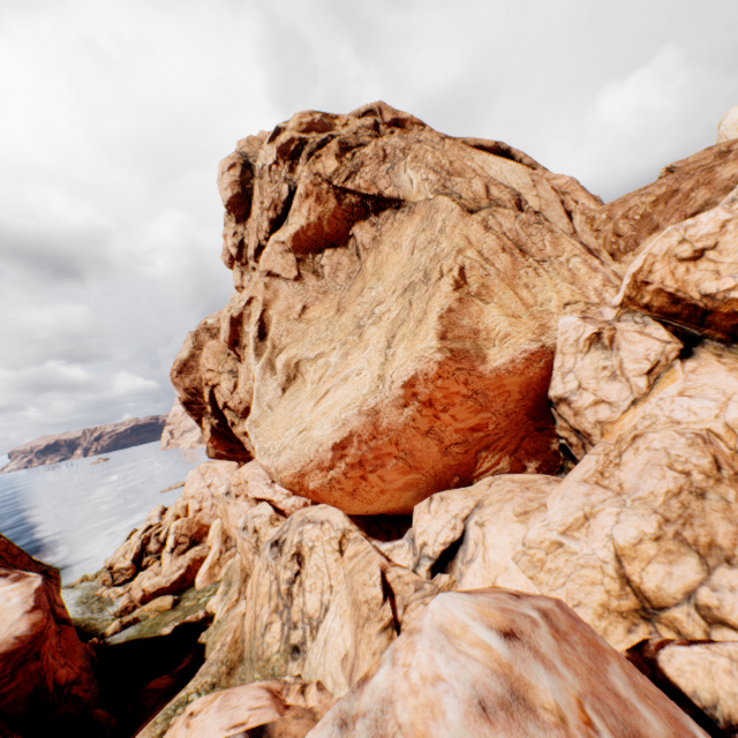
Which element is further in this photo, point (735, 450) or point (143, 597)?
point (143, 597)

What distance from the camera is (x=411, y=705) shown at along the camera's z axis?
108 inches

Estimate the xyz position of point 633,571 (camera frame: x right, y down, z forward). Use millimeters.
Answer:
(4785, 3659, 6672)

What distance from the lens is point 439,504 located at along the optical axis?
12438 mm

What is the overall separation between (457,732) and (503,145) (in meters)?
34.8

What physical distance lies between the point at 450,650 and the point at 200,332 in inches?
1331

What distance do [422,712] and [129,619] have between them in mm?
40249

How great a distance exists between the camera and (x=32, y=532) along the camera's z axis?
7250 cm

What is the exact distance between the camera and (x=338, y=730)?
2.70 m

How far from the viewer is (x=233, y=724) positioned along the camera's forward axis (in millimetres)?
10234

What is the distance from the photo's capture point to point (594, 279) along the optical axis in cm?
1562

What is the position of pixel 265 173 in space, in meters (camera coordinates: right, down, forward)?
(-5.97, -11.31, 21.34)

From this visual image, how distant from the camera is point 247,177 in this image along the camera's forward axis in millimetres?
22203

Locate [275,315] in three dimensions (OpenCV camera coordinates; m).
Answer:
(-4.46, -2.55, 17.53)

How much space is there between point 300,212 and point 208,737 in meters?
20.4

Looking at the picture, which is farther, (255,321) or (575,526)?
(255,321)

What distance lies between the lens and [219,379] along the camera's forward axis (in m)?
20.5

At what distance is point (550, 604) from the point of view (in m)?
4.22

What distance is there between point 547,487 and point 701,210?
14.4 meters

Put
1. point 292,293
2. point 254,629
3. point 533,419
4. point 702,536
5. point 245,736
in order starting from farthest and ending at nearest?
1. point 292,293
2. point 254,629
3. point 533,419
4. point 702,536
5. point 245,736

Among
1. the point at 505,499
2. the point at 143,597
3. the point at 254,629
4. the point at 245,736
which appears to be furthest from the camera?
the point at 143,597

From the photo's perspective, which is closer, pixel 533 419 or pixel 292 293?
pixel 533 419

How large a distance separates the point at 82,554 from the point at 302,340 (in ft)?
206
